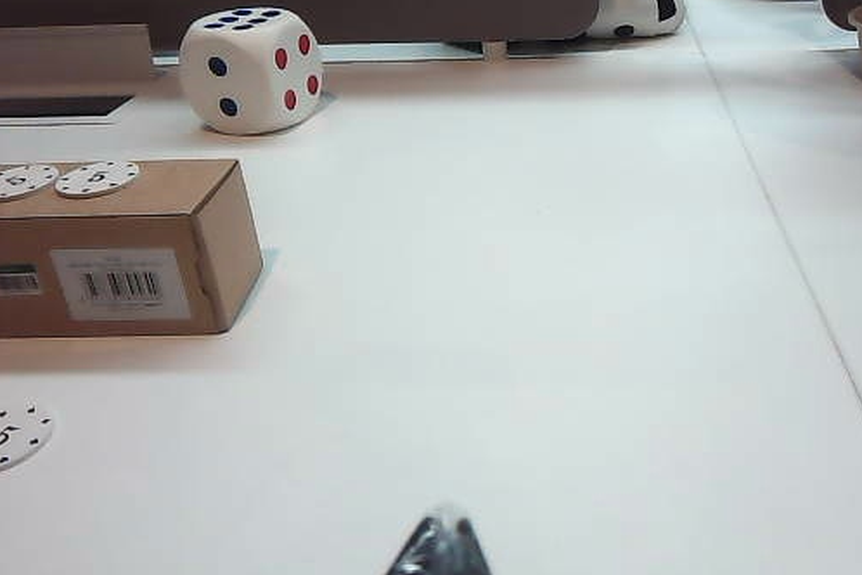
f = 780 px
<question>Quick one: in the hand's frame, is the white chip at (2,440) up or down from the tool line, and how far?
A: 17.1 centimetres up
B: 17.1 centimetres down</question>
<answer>B</answer>
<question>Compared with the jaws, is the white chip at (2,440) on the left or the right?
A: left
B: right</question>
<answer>A</answer>
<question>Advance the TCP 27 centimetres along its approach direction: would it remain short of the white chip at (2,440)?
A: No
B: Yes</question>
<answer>A</answer>
